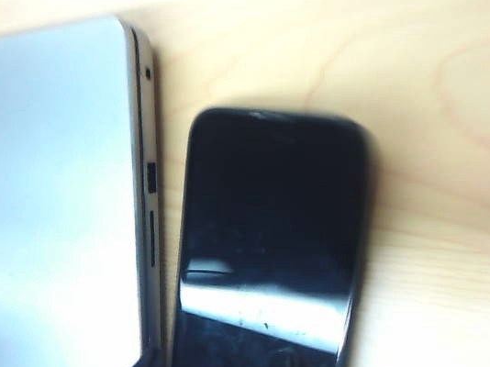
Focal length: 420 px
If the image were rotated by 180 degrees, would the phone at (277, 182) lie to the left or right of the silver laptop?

Left.

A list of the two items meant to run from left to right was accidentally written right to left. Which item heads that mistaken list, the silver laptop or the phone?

The phone.

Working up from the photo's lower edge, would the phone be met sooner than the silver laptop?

No.

